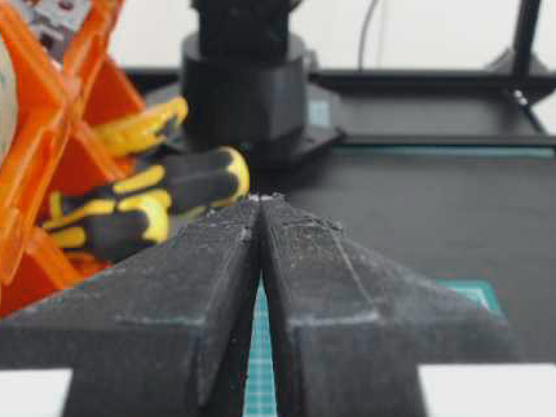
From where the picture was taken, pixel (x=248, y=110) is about 77.8cm away.
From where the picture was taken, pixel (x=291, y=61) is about 78.0cm away.
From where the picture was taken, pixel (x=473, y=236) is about 13.0cm away.
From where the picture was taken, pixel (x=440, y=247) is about 15.1cm away.
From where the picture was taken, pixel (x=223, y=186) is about 40.6cm away.
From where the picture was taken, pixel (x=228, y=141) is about 78.8cm away.
